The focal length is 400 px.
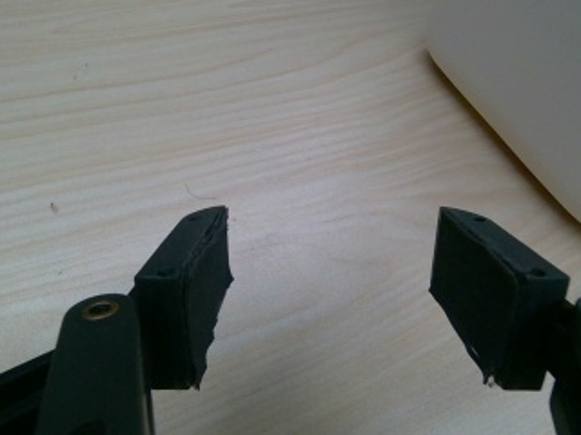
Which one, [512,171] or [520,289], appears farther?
[512,171]

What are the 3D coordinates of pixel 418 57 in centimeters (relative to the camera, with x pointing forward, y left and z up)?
(23.3, -7.7, 9.6)

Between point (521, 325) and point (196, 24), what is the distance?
22.7cm

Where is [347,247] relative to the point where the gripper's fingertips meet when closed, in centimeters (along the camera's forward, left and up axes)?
(4.5, -1.1, -0.4)

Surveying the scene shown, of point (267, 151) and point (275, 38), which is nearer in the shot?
point (267, 151)

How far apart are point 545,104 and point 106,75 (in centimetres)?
20.4

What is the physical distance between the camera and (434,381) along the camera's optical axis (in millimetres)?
133

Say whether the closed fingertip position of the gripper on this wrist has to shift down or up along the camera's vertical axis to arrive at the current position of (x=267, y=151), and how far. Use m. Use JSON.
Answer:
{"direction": "up", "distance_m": 0.038}

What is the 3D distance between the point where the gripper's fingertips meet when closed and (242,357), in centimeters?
5.1

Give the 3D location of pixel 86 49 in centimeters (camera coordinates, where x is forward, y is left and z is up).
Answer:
(20.7, 10.6, 8.8)

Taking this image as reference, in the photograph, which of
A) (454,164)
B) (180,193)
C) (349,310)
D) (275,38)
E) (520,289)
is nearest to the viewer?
(520,289)

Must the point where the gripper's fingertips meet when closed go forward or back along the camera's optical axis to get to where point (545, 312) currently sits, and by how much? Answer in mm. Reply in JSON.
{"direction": "back", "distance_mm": 44}

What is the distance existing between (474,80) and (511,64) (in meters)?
0.023

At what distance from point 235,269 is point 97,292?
4.8 centimetres

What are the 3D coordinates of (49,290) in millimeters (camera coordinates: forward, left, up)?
(137, 83, -25)

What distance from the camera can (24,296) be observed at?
135 millimetres

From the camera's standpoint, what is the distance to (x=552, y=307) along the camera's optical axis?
0.069 meters

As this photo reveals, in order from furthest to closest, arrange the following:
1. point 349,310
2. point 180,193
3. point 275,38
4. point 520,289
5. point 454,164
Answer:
point 275,38 → point 454,164 → point 180,193 → point 349,310 → point 520,289

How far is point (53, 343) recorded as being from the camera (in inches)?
5.04

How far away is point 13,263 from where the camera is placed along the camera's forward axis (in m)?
0.141

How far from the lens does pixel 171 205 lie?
0.526ft

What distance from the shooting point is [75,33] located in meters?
0.213

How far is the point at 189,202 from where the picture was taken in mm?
162

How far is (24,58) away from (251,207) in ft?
0.470

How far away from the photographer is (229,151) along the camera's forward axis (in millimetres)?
179

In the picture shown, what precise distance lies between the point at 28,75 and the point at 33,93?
0.014 meters

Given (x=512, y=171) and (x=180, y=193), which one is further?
(x=512, y=171)
